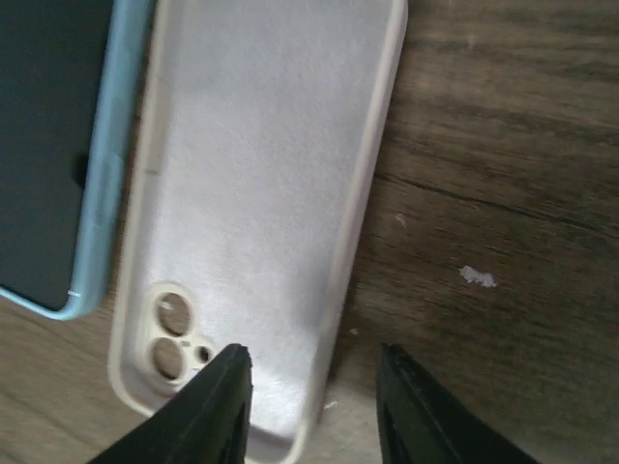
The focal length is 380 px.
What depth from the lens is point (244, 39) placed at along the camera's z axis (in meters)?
0.122

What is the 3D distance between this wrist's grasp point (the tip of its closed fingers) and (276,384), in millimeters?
36

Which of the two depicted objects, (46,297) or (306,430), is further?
(46,297)

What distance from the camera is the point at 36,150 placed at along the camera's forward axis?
142 millimetres

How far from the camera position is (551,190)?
3.74 inches

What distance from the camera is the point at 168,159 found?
0.444 ft

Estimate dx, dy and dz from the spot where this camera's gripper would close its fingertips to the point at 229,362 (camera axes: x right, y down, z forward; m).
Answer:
(-0.018, -0.006, -0.014)

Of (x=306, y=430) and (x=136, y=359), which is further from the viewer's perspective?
(x=136, y=359)

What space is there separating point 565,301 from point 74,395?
186mm

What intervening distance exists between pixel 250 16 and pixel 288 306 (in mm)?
94

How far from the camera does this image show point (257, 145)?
0.122 m

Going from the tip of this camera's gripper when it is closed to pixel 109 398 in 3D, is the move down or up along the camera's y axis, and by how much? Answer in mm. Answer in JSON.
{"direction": "down", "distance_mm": 34}

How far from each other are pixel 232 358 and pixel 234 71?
91mm

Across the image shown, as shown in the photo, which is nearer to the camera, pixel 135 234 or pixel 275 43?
pixel 275 43

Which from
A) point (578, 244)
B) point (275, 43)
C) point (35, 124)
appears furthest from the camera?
point (35, 124)

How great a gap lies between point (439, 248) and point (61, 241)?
5.27 inches

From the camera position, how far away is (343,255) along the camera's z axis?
11.4 cm

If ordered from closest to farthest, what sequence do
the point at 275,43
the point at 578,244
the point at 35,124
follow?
the point at 578,244 → the point at 275,43 → the point at 35,124

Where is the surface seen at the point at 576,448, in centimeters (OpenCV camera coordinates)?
(6.9, 5.6, 9.6)

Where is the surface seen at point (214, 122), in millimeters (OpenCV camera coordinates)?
(-32, -37, 128)

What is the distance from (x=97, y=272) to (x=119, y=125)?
55 mm

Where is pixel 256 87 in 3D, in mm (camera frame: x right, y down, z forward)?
(-16, -47, 121)

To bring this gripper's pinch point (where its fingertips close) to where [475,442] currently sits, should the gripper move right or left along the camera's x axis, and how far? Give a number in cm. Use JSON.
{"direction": "right", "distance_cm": 2.2}

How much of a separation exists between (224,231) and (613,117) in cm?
11.2

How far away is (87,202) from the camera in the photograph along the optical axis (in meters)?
0.134

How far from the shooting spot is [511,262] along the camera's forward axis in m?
0.099

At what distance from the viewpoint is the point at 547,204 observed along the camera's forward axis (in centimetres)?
9.5
